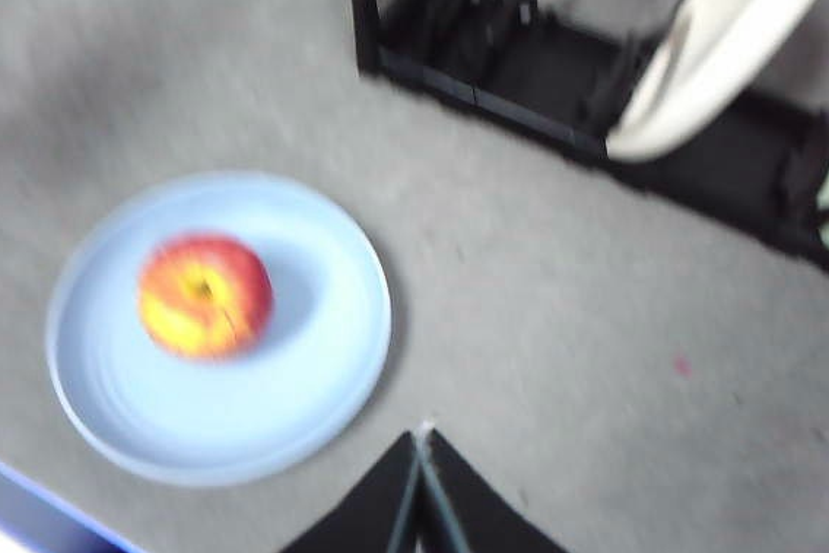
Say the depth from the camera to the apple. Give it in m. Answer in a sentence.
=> The z-distance from the camera to the apple is 0.339 metres.
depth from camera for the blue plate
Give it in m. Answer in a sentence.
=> The blue plate is at a depth of 0.381 metres.
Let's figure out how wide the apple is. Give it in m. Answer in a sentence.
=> To grasp the apple, the gripper must open about 0.067 metres.
